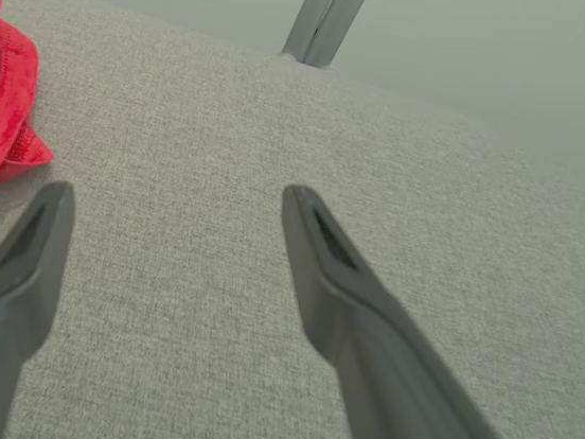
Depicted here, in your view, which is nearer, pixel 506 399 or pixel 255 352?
pixel 255 352

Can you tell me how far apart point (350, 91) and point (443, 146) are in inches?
3.15

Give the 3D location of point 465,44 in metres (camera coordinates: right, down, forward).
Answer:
(0.230, -0.240, 0.751)

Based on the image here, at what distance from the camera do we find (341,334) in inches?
3.28

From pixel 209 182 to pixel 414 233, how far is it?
0.375 feet

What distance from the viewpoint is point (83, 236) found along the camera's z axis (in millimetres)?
207

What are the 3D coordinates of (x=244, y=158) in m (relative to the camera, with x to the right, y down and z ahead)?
(-0.026, -0.034, 0.289)

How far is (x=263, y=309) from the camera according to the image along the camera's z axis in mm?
224

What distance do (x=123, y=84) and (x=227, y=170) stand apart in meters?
0.090

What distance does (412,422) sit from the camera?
6.9cm

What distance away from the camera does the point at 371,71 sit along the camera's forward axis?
770 millimetres

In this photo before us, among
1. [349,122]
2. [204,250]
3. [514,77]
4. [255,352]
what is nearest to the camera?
[255,352]

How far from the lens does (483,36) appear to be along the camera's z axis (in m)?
0.744

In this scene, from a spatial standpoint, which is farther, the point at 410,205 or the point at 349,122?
the point at 349,122

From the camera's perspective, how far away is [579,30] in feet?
2.453

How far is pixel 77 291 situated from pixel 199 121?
5.56 inches

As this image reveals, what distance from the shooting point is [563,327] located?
11.73 inches

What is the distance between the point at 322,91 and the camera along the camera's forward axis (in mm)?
398

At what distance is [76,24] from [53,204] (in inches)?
11.89

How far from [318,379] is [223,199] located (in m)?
0.094

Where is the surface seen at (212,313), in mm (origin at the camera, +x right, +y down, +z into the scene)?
(-32, 38, 211)

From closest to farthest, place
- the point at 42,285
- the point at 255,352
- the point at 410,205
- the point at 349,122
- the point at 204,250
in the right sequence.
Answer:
1. the point at 42,285
2. the point at 255,352
3. the point at 204,250
4. the point at 410,205
5. the point at 349,122
